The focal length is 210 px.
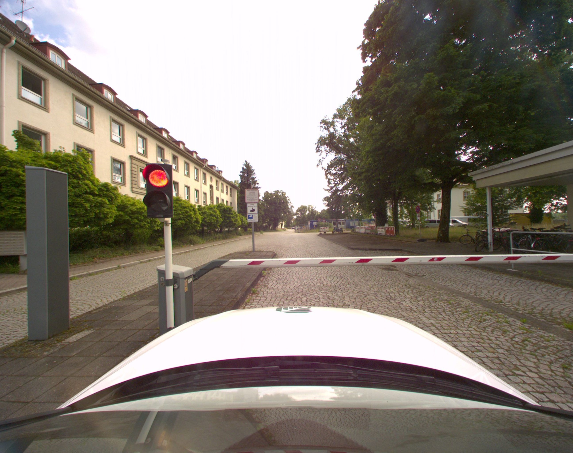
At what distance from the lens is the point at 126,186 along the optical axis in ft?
64.9

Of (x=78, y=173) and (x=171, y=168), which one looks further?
(x=78, y=173)

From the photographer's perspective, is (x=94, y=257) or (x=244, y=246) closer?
(x=94, y=257)

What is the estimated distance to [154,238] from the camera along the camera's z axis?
21349 millimetres

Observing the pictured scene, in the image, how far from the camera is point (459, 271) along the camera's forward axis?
7.15 metres

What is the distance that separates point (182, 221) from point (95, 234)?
5.72m

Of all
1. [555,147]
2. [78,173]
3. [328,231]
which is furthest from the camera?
[328,231]

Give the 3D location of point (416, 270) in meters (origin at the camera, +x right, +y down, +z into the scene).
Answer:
(4.50, 1.61, 7.66)

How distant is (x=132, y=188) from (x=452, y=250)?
2553cm

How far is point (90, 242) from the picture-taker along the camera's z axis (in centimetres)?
1471

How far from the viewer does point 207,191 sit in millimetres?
37581

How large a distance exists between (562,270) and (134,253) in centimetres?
1922

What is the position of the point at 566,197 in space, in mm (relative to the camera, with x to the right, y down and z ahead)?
(12979, -1266, 10084)

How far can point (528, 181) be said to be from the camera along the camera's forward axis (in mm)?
8634

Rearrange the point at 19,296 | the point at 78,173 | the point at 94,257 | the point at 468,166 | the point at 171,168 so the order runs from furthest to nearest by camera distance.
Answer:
the point at 468,166 → the point at 94,257 → the point at 78,173 → the point at 19,296 → the point at 171,168

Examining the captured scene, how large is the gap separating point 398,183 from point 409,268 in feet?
43.3

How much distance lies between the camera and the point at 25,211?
793cm

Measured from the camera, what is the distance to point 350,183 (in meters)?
28.2

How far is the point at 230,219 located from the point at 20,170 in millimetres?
22924

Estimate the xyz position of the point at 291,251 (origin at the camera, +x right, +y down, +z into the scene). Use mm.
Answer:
(66, 1652, 13722)

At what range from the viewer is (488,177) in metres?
9.71

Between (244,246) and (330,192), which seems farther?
(330,192)

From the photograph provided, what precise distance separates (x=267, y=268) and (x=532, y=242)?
9863 mm
